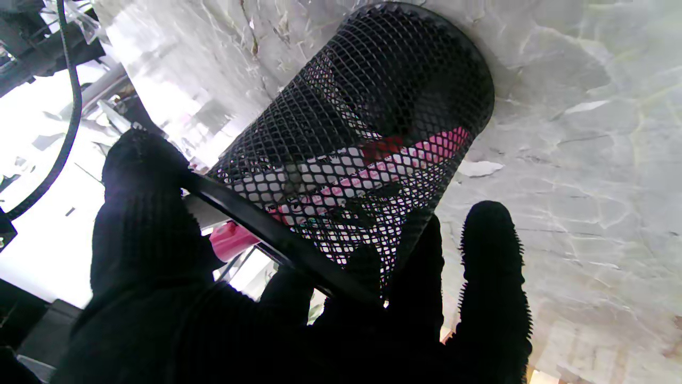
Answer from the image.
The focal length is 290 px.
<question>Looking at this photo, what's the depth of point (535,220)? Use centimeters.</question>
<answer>Depth: 16.0 cm.</answer>
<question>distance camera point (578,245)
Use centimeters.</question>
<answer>15.4 cm.</answer>
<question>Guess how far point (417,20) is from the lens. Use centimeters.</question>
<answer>Somewhere near 9.8 cm.</answer>
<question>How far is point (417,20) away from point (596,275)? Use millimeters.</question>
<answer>Roughly 174 mm.</answer>
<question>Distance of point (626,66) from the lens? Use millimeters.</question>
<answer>That's 83 mm.</answer>
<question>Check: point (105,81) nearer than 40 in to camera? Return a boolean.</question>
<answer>false</answer>
